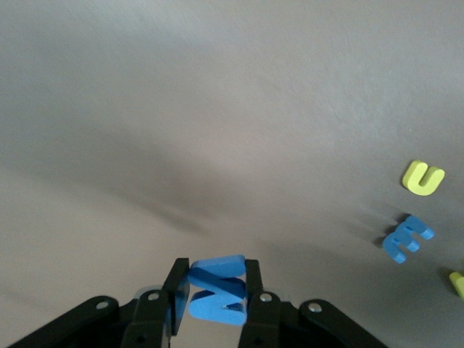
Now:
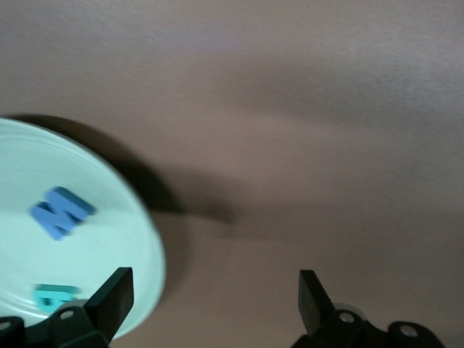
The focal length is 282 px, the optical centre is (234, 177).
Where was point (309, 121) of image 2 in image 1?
out of view
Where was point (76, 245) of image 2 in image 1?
out of view
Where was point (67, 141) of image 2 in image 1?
out of view
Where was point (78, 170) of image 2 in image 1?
out of view
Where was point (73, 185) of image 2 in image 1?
out of view
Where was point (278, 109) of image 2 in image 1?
out of view
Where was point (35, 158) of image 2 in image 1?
out of view
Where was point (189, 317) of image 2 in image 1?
out of view
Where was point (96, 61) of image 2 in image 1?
out of view
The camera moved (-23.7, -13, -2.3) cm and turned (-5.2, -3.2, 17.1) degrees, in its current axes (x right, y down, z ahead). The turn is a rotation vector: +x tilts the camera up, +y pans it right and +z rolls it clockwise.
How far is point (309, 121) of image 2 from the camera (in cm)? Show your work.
Match in image 1: out of view, so can't triangulate
Depth ≈ 18.9 cm
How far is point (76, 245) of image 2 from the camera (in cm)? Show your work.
Match in image 1: out of view, so can't triangulate
Depth ≈ 22.7 cm
